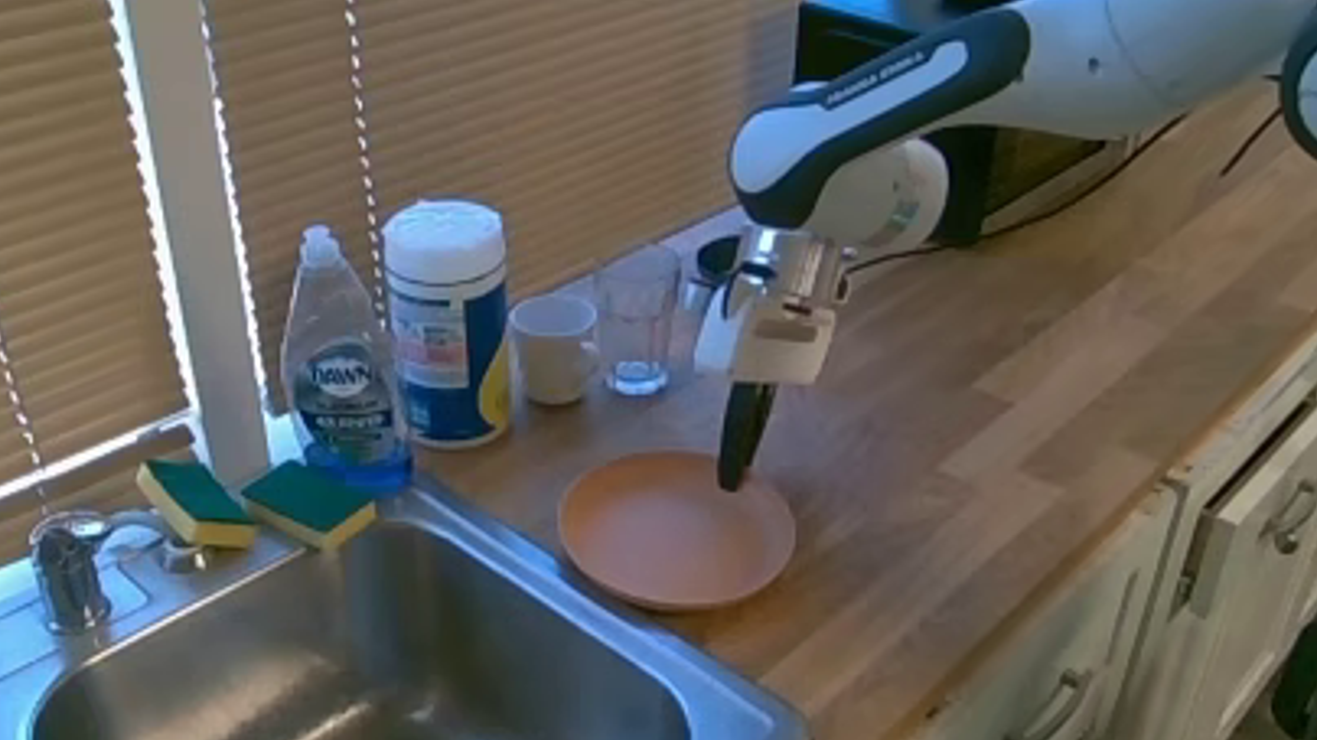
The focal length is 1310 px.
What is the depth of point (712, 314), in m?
1.05
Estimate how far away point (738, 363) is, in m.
1.05
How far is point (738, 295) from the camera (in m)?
1.04
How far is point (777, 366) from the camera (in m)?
1.12
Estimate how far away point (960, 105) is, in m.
0.85
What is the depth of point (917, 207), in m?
1.00
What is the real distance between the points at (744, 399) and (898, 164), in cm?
24.3
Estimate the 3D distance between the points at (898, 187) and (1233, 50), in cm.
26.6
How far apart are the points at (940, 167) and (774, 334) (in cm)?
19.2
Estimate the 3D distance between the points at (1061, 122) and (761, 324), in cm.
30.3
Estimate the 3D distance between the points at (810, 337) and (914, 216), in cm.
19.4
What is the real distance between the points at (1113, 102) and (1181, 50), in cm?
5.5
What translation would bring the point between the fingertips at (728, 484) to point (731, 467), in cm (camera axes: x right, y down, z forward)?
0.1, -1.5, -1.1
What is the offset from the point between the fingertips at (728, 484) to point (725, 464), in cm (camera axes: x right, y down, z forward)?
-0.4, -1.8, -0.8
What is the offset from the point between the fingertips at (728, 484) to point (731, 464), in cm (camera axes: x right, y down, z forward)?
0.1, -1.8, -1.2
